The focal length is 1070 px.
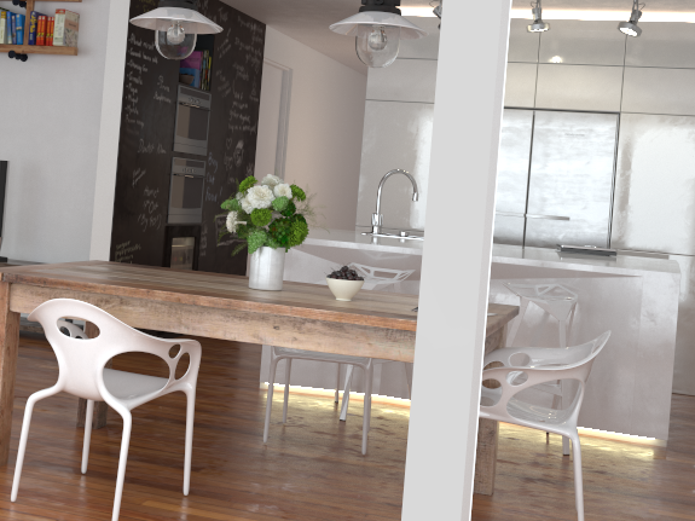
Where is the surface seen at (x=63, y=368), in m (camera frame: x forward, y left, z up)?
(3.56, 0.95, -0.36)

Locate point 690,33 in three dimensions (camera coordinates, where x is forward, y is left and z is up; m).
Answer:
(7.13, -2.26, 1.50)

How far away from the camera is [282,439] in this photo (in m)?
4.89

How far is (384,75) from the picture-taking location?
768cm

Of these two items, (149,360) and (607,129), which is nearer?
(149,360)

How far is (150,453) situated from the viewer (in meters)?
4.41

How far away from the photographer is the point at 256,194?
13.2 ft

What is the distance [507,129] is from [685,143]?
1.16 meters

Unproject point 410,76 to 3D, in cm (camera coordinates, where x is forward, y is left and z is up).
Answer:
(763, -45, 131)

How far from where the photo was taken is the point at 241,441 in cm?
477

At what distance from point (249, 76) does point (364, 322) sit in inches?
214

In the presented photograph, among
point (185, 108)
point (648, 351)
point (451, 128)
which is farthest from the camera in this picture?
point (185, 108)

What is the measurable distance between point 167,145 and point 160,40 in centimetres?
316

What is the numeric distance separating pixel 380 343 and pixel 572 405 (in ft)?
2.83

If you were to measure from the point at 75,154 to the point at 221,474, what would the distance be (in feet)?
12.2

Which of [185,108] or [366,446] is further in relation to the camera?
[185,108]

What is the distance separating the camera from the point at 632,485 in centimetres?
468

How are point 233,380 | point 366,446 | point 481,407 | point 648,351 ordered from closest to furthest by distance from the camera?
point 481,407, point 366,446, point 648,351, point 233,380

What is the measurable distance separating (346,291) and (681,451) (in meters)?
2.38

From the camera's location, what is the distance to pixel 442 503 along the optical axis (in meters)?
1.60

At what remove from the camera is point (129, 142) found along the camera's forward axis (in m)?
6.72

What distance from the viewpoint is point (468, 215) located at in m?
1.58

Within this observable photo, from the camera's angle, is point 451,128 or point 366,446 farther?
point 366,446
